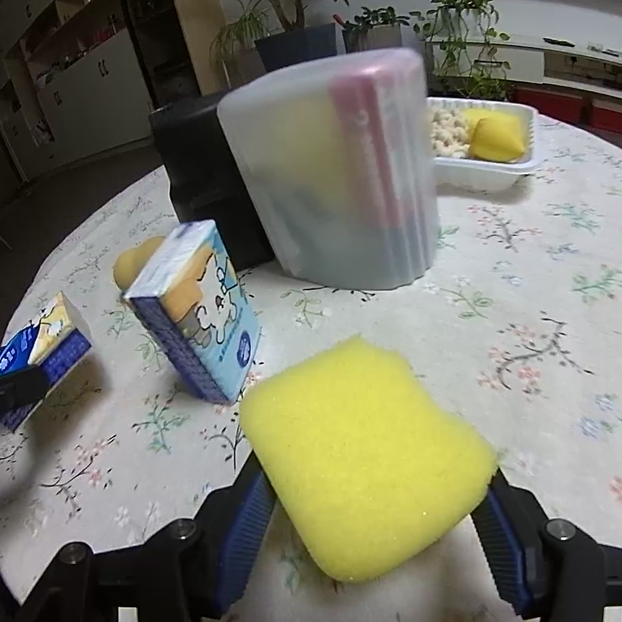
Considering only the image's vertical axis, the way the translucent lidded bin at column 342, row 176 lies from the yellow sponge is up.
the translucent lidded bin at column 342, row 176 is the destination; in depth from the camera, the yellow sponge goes farther
